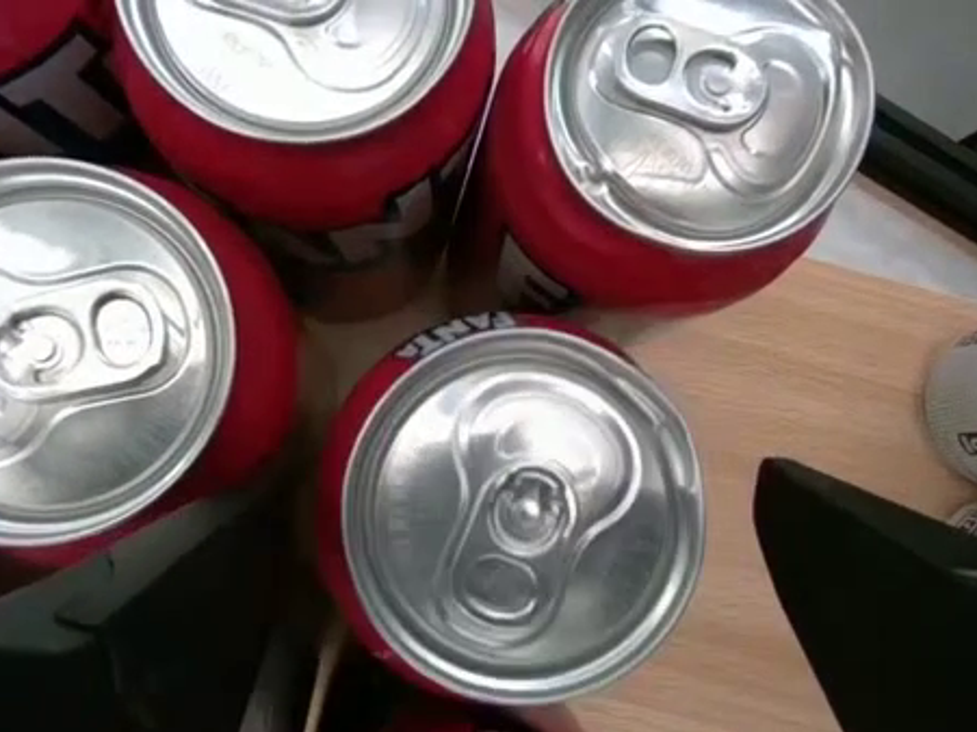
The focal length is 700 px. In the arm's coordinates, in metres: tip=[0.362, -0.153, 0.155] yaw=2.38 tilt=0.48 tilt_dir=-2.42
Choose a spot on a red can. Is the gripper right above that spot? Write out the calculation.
Red can: at (514, 510)
Where the gripper would land: (525, 508)
Gap right in the picture: about -0.004 m
Gap up in the picture: about 0.001 m
Picture right, in the arm's axes = (cos(yaw), sin(yaw)) = (cos(2.38), sin(2.38)) = (-0.724, 0.690)
Picture up, in the arm's axes = (-sin(yaw), cos(yaw)) = (-0.690, -0.724)
Move = gap right * picture right + gap up * picture up = -0.004 * (-0.724, 0.690) + 0.001 * (-0.690, -0.724) = (0.002, -0.003) m
Target = tip + move = (0.362, -0.153) + (0.002, -0.003) = (0.364, -0.156) m
Distance to move = sqrt(0.002^2 + (-0.003)^2) = 0.004 m
Lined up (within 0.02 m)? 0.004 < 0.02, so yes
